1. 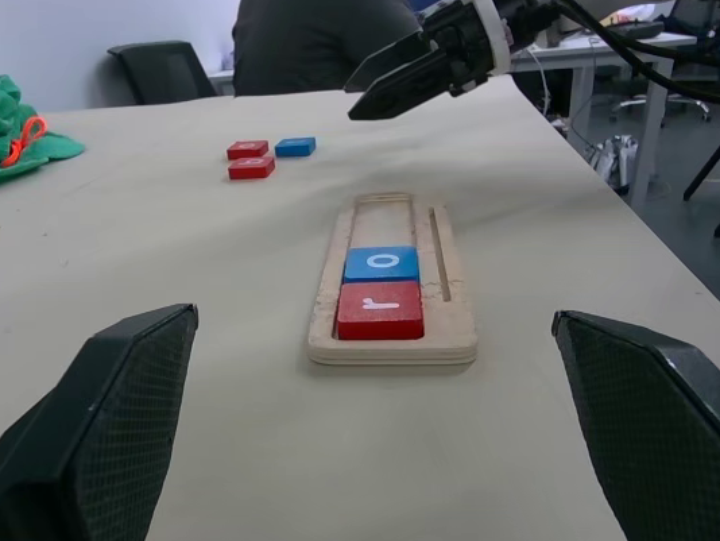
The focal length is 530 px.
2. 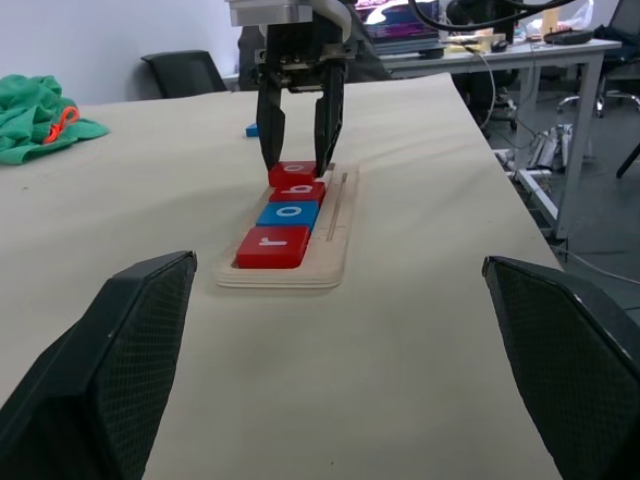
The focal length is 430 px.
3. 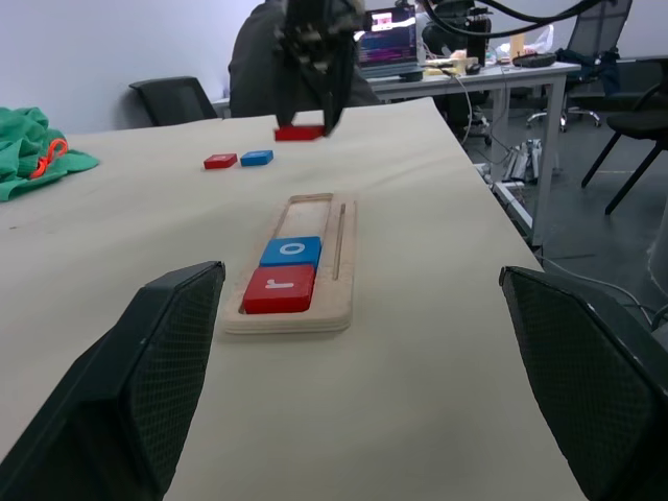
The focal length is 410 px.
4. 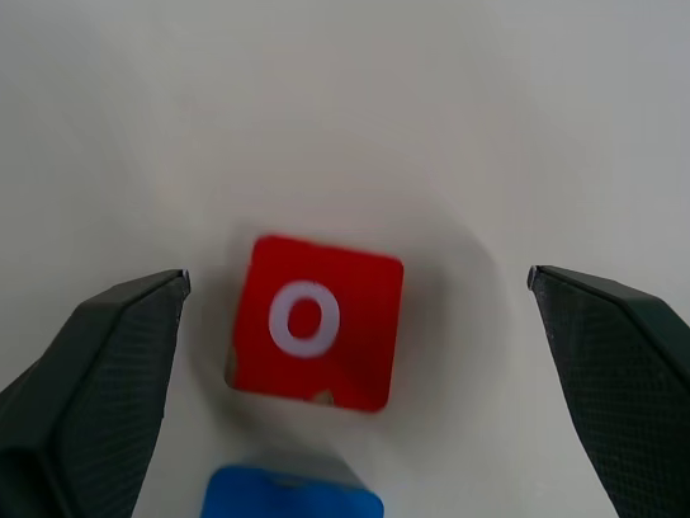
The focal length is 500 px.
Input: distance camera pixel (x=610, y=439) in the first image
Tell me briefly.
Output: About 3.3 in from the camera.
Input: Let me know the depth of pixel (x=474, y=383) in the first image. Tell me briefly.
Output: Close to 6.7 in.
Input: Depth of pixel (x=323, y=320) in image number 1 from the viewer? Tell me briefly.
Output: Roughly 7.7 in from the viewpoint.
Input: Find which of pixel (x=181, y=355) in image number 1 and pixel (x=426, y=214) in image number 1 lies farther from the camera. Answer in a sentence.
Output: My answer is pixel (x=426, y=214) in image number 1.
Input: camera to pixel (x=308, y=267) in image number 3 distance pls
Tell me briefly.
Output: Looks like 8.2 in.
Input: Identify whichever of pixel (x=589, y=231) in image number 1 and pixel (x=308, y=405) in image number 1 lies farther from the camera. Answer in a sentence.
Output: Pixel (x=589, y=231) in image number 1, it's more distant.
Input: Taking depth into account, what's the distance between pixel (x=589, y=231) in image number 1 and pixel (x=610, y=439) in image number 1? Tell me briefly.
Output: Just about 8.3 in.
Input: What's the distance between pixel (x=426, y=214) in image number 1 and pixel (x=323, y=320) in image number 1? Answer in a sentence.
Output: I get 4.4 in.
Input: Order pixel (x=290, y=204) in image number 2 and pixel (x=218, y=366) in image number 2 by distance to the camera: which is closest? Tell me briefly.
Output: pixel (x=218, y=366) in image number 2
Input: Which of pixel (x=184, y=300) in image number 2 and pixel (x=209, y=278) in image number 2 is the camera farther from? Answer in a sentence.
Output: That would be pixel (x=209, y=278) in image number 2.
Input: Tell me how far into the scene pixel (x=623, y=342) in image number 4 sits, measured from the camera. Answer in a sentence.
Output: I'd say 2.8 in.
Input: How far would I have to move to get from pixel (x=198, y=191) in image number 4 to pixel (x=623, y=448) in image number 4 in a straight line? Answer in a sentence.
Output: It comes to 3.8 in.
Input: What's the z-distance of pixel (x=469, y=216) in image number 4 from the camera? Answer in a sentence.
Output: That's 4.7 in.
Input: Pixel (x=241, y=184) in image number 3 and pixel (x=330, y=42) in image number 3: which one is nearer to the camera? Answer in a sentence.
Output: Pixel (x=330, y=42) in image number 3 is the nearer one.
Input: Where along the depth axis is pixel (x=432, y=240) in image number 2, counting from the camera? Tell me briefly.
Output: Around 8.7 in.
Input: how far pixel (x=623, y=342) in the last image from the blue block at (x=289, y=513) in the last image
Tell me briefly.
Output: Approximately 2.5 in.
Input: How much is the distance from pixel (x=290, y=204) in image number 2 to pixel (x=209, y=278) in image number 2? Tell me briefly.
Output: Around 2.7 in.
